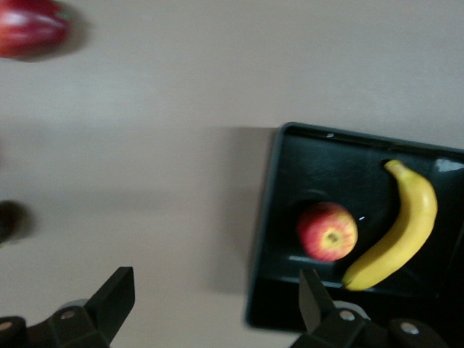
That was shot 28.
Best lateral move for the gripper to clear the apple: left.
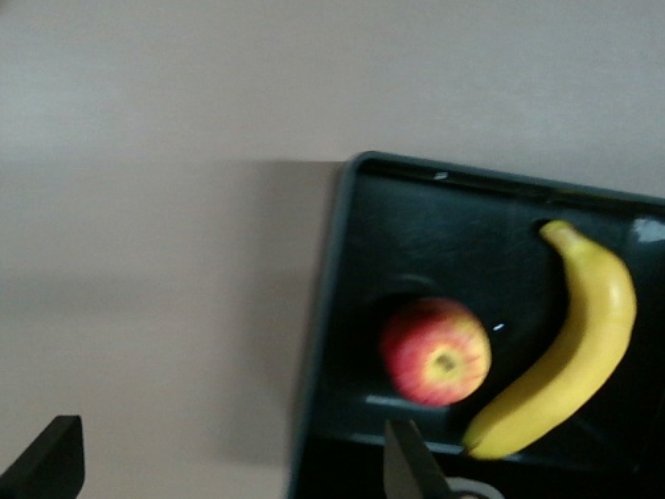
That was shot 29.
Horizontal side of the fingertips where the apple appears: right
